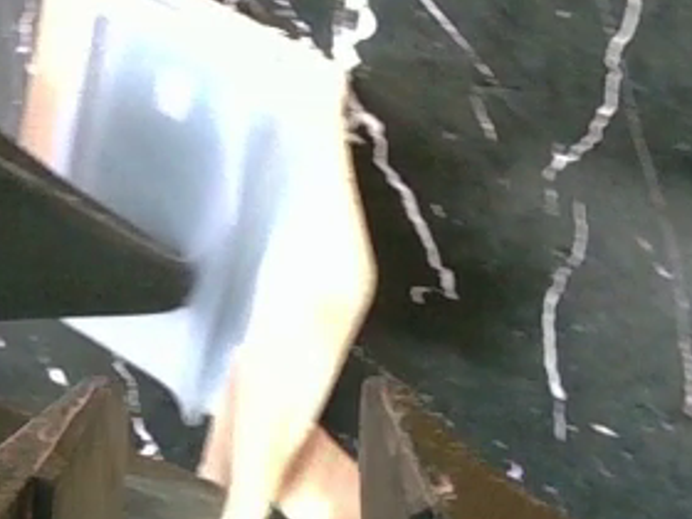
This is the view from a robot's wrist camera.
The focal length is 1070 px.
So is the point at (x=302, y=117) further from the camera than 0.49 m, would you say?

No.

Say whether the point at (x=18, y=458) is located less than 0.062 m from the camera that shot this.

No.

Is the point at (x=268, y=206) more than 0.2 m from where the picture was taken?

Yes.

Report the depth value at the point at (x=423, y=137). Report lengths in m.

It's about 0.230 m away.

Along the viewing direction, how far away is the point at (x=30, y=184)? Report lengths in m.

0.229 m or so.

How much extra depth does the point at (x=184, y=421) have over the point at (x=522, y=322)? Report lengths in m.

by 0.066 m

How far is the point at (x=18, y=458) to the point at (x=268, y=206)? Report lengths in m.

The distance is about 0.146 m.

